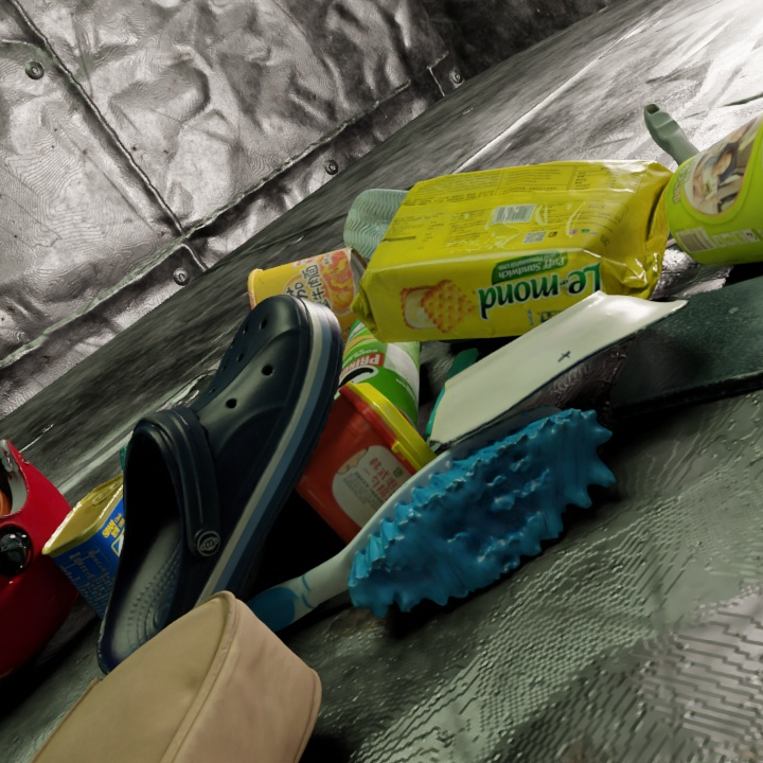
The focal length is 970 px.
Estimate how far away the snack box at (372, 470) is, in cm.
61.8
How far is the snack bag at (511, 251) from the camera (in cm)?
75.0
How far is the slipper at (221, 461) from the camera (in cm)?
58.0
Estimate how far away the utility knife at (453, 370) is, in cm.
75.5
